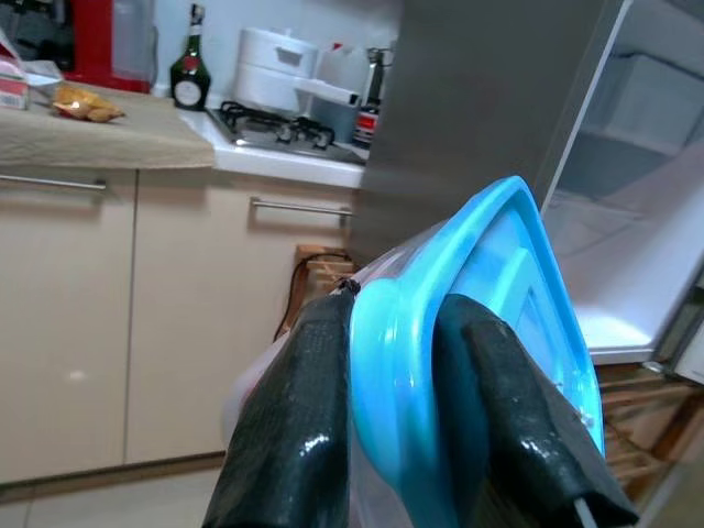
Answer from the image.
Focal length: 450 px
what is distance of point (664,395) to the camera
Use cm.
That's 70.4 centimetres.
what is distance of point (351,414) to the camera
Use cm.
That's 7.3 centimetres.
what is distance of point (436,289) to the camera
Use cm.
That's 9.1 centimetres.
